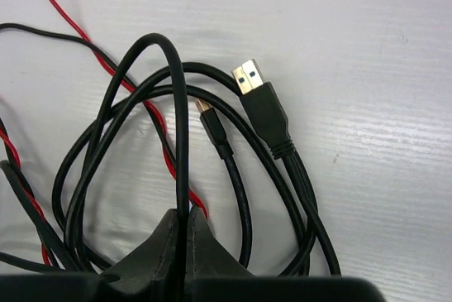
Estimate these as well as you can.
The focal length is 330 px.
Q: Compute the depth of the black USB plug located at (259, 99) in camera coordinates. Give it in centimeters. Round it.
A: Roughly 16 cm.
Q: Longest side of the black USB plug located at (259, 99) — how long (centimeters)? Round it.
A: Roughly 5 cm.
